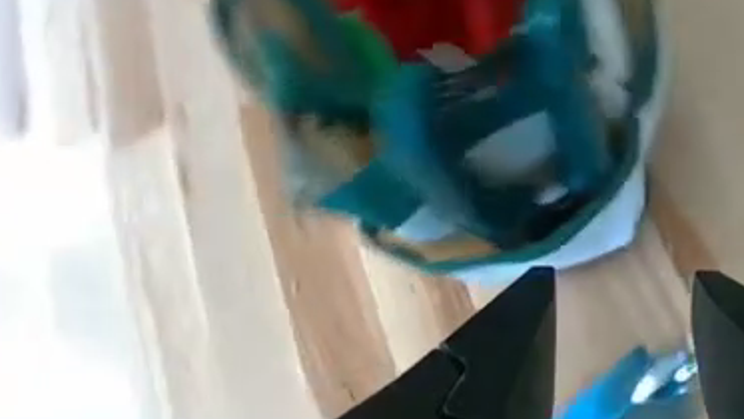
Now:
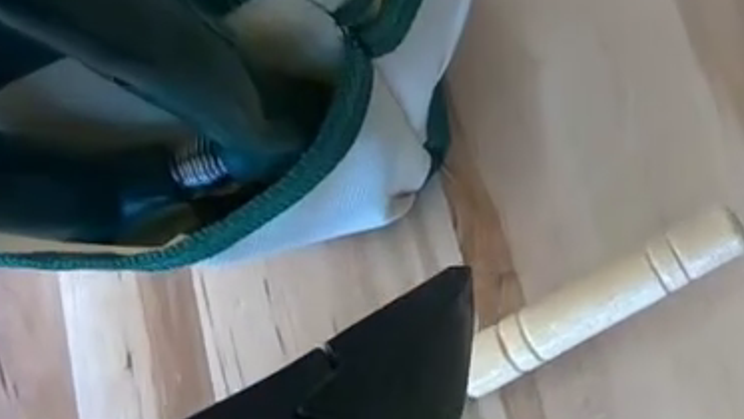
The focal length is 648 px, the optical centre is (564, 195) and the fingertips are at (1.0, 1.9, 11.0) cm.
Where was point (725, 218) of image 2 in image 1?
out of view
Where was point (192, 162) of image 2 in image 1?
[547, 190]
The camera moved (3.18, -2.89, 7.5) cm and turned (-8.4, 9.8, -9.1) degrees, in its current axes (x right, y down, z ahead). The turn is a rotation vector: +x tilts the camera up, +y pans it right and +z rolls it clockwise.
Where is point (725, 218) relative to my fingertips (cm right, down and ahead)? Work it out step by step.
Same point in image 1: out of view, so can't triangulate
Depth by eye ~ 19.2 cm
Right of the camera = (x - centre x) * depth / focal length = (725 - 564) * 19.2 / 648 = 4.8 cm
Down from the camera = (y - centre y) * depth / focal length = (218 - 195) * 19.2 / 648 = 0.7 cm
From the fingertips = (right, down, depth) - fingertips = (4.8, 0.7, 19.2) - (1.0, 1.9, 11.0) = (3.8, -1.2, 8.2) cm
Is that point where the fingertips would close? no
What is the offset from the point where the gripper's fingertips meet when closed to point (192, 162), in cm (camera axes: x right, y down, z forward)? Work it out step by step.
Same point in image 1: (547, 190)
Lens distortion: small
Corrected for the turn = (547, 190) rotated by (8.4, -9.8, 9.1) degrees = (443, 82)
Disparity in x = 443 - 192 = 251 px
Pixels from centre = 443 - 564 = -121 px
Depth = (focal length * move right - pixels from centre * move ahead) / disparity = (648 * 3.18 - (-121) * 7.5) / 251 = (2060.64 - (-907.5)) / 251 = 2968.14 / 251 = 11.8 cm
Right of the camera = (x - centre x) * depth / focal length = (192 - 564) * 11.8 / 648 = -6.8 cm
Down from the camera = (y - centre y) * depth / focal length = (162 - 195) * 11.8 / 648 = -0.6 cm
From the fingertips = (right, down, depth) - fingertips = (-6.8, -0.6, 11.8) - (1.0, 1.9, 11.0) = (-7.8, -2.5, 0.8) cm
Is that point where the fingertips would close? no
